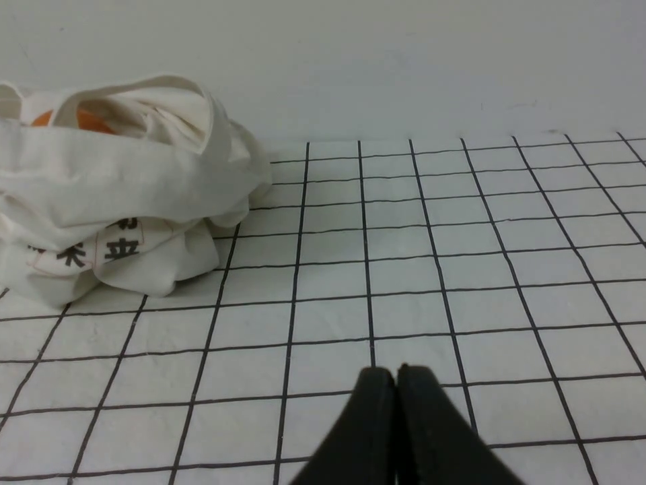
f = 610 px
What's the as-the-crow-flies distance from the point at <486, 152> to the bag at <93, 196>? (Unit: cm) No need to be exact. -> 35
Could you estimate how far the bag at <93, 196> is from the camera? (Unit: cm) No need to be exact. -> 33
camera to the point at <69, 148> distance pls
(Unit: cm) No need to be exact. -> 33
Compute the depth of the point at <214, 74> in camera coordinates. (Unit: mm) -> 526
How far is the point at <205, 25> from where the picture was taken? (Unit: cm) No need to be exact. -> 50
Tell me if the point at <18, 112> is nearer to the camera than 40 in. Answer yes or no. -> yes
